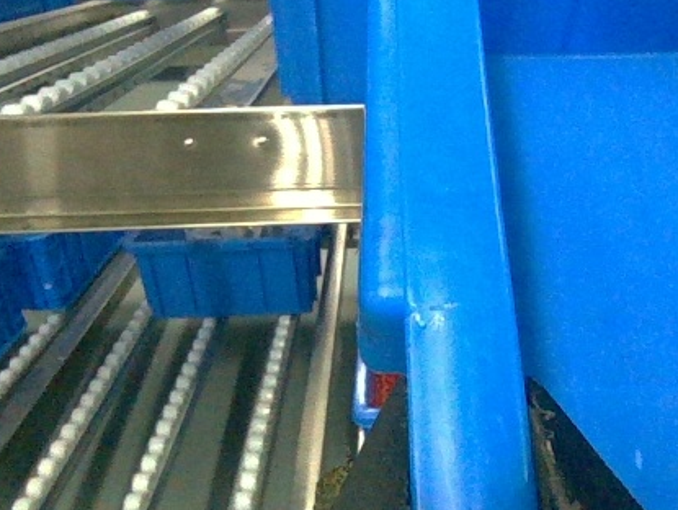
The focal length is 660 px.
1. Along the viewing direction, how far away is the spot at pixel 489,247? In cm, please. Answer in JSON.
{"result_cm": 9.2}
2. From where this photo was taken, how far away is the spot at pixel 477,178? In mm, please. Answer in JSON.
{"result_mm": 99}
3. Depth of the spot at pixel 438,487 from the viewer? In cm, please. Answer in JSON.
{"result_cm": 7.5}
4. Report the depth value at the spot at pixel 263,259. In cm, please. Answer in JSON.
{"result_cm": 122.0}
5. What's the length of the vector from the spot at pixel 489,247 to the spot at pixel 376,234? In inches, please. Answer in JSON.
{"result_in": 0.7}
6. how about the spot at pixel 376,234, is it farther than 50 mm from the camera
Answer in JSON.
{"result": true}
